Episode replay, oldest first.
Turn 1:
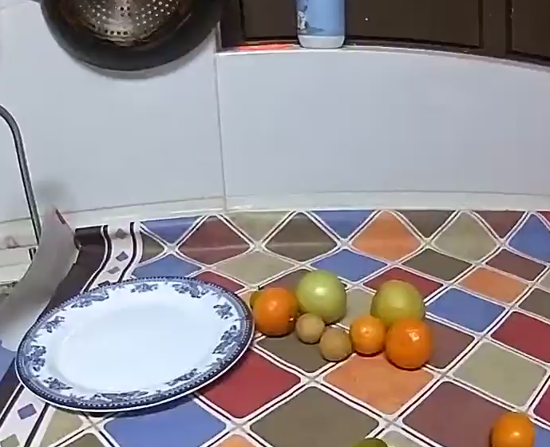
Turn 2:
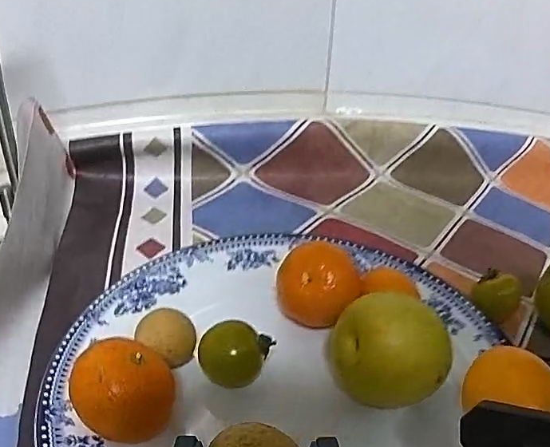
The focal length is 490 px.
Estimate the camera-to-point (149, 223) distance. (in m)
Somewhere near 0.320 metres.
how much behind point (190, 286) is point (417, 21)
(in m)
Roughly 0.115 metres.
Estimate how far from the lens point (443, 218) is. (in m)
Roughly 0.351 metres from the viewpoint.
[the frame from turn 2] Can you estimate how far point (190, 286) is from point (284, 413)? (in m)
About 0.091 metres, straight-line.
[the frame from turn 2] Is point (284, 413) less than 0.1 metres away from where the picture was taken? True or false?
false
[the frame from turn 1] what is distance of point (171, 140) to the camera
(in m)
0.615 metres.
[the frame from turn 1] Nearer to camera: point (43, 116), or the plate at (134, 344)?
That's the plate at (134, 344).
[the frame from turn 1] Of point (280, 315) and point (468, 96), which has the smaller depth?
Looks like point (280, 315).
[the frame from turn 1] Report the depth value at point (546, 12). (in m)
That's 0.630 metres.
